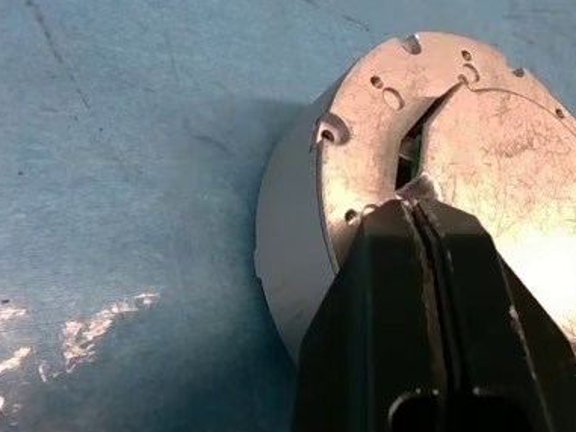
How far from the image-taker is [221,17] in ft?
0.495

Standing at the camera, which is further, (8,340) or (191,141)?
(191,141)

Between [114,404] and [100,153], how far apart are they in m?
0.047

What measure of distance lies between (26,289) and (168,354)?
2.7cm

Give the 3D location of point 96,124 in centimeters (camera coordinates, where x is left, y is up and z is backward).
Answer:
(3.8, 1.8, -12.1)

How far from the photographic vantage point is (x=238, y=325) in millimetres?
122

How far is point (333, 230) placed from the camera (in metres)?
0.103

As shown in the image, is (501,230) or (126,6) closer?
(501,230)

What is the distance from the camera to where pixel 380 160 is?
0.112 m

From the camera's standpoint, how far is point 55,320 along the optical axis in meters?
0.105

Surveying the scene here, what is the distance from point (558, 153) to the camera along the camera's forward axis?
131 mm

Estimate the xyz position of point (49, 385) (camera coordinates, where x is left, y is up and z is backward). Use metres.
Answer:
(0.038, -0.027, -0.101)

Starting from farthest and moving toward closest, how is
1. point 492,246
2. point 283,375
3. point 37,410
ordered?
1. point 283,375
2. point 37,410
3. point 492,246

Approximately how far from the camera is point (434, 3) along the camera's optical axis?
21.5 centimetres

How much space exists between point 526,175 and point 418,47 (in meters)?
0.038

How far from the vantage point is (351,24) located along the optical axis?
18.1cm

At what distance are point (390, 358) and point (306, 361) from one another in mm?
11

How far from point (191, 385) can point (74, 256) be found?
31 mm

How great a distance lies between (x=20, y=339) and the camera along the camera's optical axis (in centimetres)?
10.1

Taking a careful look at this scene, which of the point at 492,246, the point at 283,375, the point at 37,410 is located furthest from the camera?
the point at 283,375

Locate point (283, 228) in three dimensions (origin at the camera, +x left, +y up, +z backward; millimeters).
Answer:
(1, -2, -117)

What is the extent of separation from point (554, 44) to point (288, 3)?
0.514 feet

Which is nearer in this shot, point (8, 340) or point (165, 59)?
point (8, 340)
